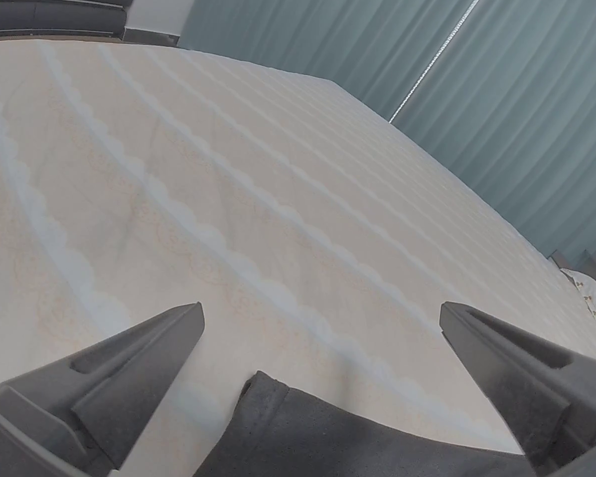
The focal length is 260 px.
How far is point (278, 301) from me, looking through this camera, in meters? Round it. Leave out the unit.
0.16
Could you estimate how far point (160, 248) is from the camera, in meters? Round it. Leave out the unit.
0.14
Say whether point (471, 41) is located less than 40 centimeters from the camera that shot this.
no
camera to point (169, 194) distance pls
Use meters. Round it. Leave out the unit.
0.17
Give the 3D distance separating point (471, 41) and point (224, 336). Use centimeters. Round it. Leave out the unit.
150
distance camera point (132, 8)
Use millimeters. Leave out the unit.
1058
